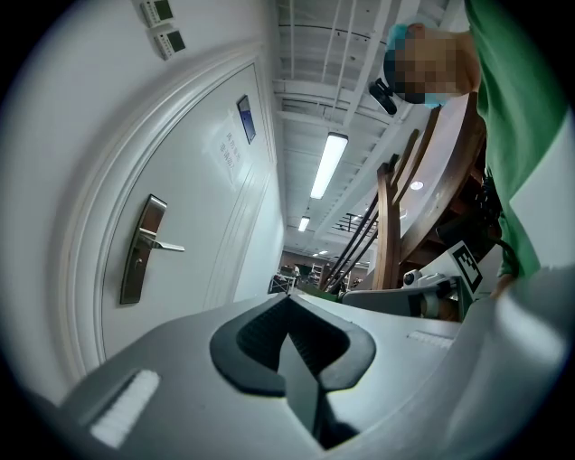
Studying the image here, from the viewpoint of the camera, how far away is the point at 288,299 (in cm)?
9.6

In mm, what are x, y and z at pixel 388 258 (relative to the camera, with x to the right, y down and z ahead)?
(915, 257, 1062)

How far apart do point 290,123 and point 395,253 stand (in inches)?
76.84

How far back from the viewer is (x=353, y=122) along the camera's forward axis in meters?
1.268

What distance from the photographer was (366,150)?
154.7 cm

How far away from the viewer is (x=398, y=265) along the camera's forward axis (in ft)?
3.398

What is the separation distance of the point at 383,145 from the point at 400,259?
4.198 feet

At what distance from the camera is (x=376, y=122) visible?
45.39 inches

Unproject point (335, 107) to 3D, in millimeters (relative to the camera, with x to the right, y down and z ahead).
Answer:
(538, -1365, 1169)

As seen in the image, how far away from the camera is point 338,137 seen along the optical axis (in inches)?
51.02

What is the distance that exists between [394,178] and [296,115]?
130.3cm

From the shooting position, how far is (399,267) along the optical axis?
1.032 m

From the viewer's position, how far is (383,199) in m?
1.312

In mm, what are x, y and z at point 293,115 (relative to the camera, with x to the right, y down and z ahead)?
(63, -1272, 1243)

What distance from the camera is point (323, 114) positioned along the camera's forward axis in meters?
1.292
